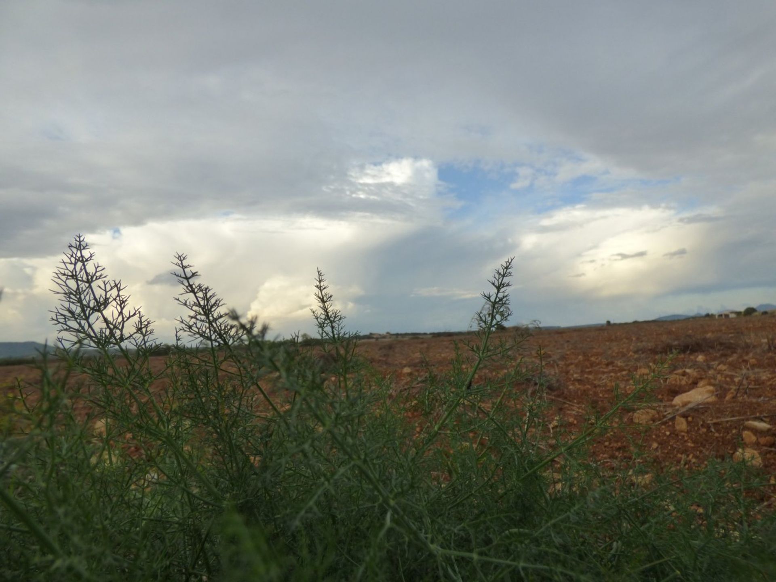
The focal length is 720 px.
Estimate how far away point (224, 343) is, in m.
1.575
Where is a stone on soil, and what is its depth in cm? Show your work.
Pixel: (696, 396)
Endpoints: (673, 402), (713, 392)
Size in pixels = √((713 - 673)² + (402 - 392)²) = 41 px
Actual size ≈ 18.0 cm
Depth = focal length × actual size / size in pixels = 720 × 18.0 / 41 = 316.1 cm
